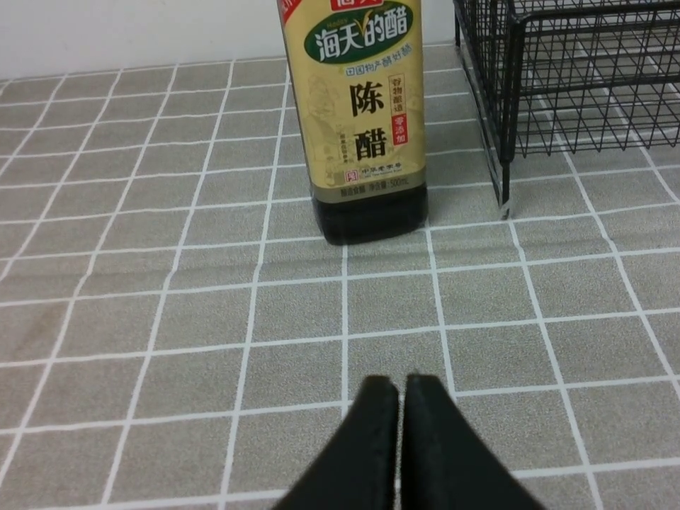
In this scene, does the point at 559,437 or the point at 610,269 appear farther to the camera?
the point at 610,269

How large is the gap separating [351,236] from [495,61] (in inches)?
4.99

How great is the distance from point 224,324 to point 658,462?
20.6 cm

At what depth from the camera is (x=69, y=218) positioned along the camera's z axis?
0.410 meters

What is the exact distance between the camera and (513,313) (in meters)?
0.309

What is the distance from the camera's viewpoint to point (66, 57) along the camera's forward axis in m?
0.576

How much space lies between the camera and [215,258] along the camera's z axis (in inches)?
14.39

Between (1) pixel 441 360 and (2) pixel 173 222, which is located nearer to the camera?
(1) pixel 441 360

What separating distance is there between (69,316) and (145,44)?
308mm

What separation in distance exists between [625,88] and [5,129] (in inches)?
18.31

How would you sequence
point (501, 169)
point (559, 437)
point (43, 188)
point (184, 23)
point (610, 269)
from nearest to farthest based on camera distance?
point (559, 437) → point (610, 269) → point (501, 169) → point (43, 188) → point (184, 23)

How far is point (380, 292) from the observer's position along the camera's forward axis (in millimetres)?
330

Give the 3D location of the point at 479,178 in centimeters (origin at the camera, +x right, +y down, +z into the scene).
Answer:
(8.7, -4.8, 39.6)

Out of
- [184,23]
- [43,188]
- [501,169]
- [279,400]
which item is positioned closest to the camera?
[279,400]

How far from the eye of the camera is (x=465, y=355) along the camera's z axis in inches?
11.55

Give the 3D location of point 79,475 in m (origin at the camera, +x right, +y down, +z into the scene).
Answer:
(-0.106, 0.091, 0.271)

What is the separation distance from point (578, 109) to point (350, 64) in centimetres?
21.9

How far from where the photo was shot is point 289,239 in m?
0.371

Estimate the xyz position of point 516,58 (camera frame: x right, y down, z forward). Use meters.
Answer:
(0.085, -0.095, 0.305)

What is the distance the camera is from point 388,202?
34.7 cm

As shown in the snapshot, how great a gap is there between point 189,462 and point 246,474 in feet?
0.084

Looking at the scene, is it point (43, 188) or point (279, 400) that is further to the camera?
point (43, 188)

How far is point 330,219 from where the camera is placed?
350 mm
